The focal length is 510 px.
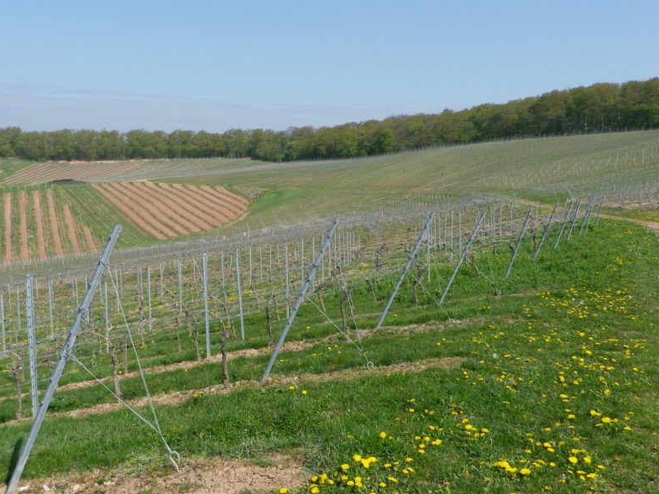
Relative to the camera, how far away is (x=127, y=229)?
51315 mm

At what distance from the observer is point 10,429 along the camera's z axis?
26.5ft

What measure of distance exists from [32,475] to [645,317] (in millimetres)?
11779

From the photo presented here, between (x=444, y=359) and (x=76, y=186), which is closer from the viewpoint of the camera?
(x=444, y=359)

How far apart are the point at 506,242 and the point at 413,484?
63.8 feet

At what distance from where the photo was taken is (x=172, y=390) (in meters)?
9.19

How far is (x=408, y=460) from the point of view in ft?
19.1

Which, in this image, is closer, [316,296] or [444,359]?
[444,359]

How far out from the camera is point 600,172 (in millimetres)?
54111

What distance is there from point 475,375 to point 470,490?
325 cm

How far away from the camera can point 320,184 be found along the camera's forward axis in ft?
238

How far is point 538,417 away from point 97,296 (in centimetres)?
2039

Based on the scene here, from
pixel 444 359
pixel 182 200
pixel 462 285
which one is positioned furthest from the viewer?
pixel 182 200

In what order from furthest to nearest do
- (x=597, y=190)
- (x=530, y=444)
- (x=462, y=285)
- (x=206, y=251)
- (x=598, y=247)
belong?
(x=597, y=190)
(x=206, y=251)
(x=598, y=247)
(x=462, y=285)
(x=530, y=444)

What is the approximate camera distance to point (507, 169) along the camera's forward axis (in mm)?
64326

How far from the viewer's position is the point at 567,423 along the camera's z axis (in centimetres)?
679

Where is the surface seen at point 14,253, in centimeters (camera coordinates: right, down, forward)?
(-2720, 59, 4304)

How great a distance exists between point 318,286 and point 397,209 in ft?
99.8

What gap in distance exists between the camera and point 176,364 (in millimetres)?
11771

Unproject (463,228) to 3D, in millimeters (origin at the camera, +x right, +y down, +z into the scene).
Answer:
(8177, -1129, 31777)

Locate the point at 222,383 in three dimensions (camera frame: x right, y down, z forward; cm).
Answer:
(-195, 247, 919)

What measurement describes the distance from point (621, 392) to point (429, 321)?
5155mm

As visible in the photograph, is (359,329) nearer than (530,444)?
No
